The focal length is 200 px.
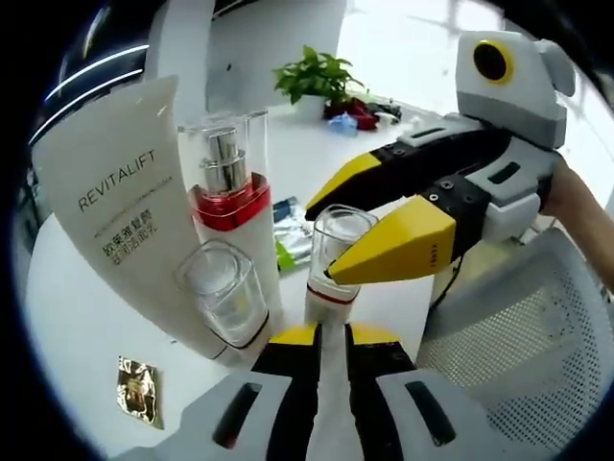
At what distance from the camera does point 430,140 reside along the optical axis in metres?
0.096

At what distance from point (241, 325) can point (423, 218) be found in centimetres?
8.2

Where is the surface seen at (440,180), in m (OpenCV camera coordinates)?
(0.047, -0.023, 0.072)

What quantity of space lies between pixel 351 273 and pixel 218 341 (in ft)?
0.327

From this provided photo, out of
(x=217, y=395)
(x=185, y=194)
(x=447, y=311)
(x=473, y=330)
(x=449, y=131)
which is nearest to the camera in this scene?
(x=217, y=395)

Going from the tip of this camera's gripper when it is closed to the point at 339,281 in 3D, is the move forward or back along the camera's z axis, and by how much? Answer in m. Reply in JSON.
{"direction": "back", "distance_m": 0.048}

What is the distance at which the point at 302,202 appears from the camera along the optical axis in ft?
1.029

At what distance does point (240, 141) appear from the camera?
0.075 m

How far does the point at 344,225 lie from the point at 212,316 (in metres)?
0.070

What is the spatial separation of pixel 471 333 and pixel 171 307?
0.232 meters

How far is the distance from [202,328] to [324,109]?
0.980m

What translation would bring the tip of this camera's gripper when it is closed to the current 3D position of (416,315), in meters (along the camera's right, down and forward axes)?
(0.097, 0.032, 0.064)

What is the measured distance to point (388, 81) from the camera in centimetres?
149.7

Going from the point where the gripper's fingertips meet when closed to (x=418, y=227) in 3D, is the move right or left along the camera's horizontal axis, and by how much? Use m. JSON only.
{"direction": "right", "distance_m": 0.033}

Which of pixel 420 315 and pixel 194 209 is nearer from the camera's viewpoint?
pixel 194 209

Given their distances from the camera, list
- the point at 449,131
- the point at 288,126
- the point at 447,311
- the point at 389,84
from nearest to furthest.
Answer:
the point at 449,131, the point at 447,311, the point at 288,126, the point at 389,84

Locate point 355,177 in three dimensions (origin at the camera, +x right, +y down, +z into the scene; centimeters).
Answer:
(1.5, -3.0, 9.9)

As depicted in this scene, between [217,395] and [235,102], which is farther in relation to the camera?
[235,102]

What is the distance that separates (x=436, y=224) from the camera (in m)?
0.061

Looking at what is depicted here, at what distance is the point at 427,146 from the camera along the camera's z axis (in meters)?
0.095

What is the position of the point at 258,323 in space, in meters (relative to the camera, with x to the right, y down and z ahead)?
(-0.031, 0.040, 0.084)

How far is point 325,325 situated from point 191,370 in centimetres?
13.1

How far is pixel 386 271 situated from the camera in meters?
0.071

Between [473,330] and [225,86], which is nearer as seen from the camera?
[473,330]

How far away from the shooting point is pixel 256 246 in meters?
0.100

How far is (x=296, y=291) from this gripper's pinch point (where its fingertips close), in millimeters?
78

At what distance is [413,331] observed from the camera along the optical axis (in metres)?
0.174
